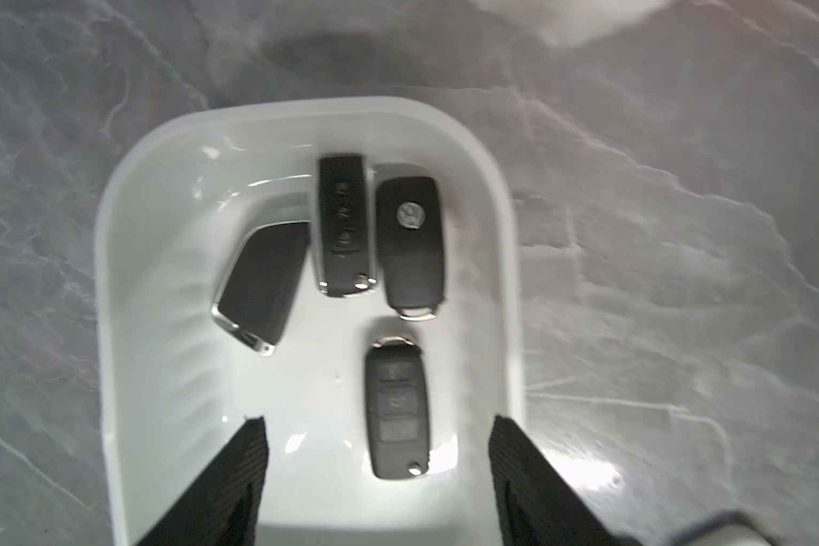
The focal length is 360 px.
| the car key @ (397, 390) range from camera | 18 cm |
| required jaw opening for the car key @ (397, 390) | 3 cm |
